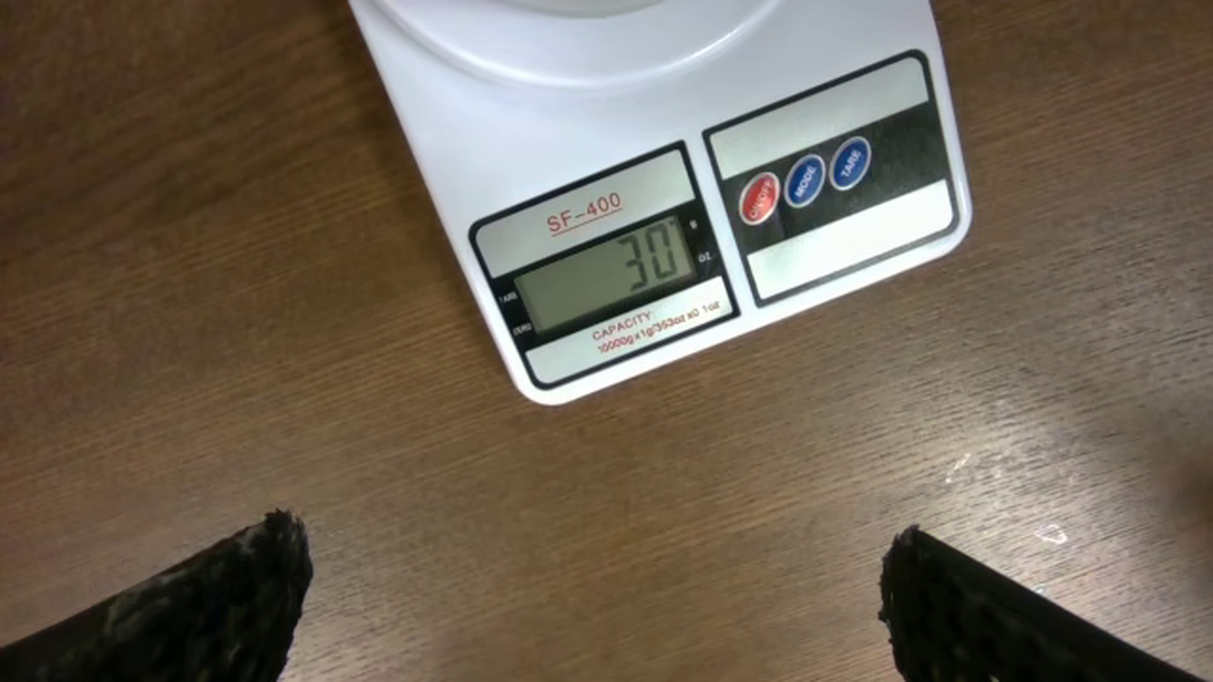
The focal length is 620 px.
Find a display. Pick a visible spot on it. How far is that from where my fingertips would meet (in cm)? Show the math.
Where the fingertips would meet: pixel (601, 559), depth ≈ 9.5 cm
Display: pixel (637, 262), depth ≈ 18.6 cm
Ahead = object depth - fingertip depth = 18.6 - 9.5 = 9.1 cm
Right of the fingertips ≈ 1.0 cm
Down from the fingertips ≈ -5.8 cm
Straight-line distance = √(ahead² + right² + down²) = √(9.1² + 1.0² + (-5.8)²) = 10.8 cm
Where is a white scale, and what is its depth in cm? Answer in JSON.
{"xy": [688, 152], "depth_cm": 17.9}
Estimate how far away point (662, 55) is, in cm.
16.6
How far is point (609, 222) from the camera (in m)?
0.183
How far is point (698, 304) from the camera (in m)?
0.191
